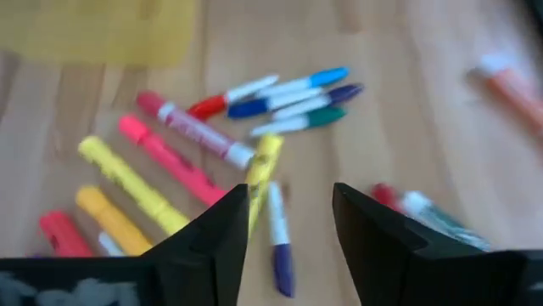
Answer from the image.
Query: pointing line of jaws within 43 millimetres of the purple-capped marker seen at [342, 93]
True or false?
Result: False.
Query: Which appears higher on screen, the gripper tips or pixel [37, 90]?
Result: Pixel [37, 90].
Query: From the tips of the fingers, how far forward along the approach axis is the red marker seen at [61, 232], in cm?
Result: 7.4 centimetres.
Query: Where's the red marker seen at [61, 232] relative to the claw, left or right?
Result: Left.
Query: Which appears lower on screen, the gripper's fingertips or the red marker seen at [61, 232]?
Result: The red marker seen at [61, 232].
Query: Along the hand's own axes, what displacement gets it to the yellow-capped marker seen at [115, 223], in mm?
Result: Left: 127 millimetres, then down: 68 millimetres, then forward: 79 millimetres.
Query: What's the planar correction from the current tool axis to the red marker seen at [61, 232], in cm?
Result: Left: 16.6 centimetres, then down: 7.2 centimetres.
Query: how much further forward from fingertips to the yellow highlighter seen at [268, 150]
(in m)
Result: 0.116 metres.
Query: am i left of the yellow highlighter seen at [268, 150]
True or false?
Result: False.
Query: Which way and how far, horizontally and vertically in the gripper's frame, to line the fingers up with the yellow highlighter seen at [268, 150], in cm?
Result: Left: 1.1 centimetres, then down: 2.2 centimetres.
